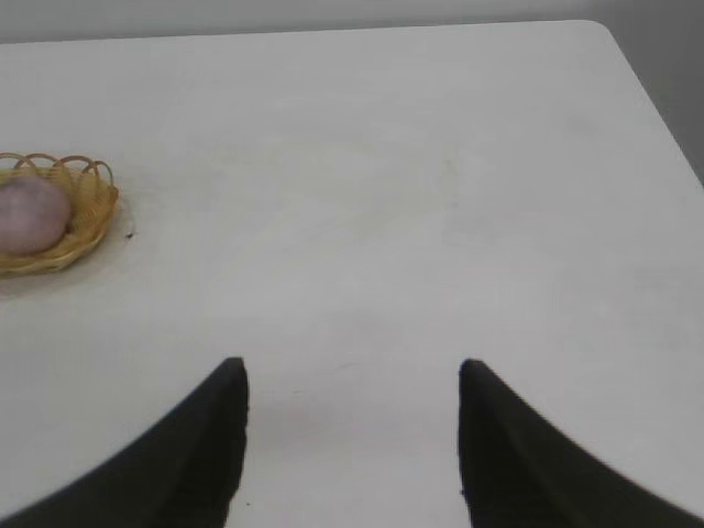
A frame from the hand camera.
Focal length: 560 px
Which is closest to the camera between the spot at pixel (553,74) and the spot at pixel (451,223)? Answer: spot at pixel (451,223)
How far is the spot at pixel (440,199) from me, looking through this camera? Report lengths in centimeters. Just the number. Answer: 46.3
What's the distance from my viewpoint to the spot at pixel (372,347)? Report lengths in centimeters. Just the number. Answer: 37.6
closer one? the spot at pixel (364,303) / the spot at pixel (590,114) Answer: spot at pixel (364,303)
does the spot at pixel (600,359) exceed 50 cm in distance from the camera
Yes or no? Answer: No.
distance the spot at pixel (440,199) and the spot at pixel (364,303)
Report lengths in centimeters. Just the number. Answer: 12.0
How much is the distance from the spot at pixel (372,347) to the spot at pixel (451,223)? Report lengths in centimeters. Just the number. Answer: 12.8
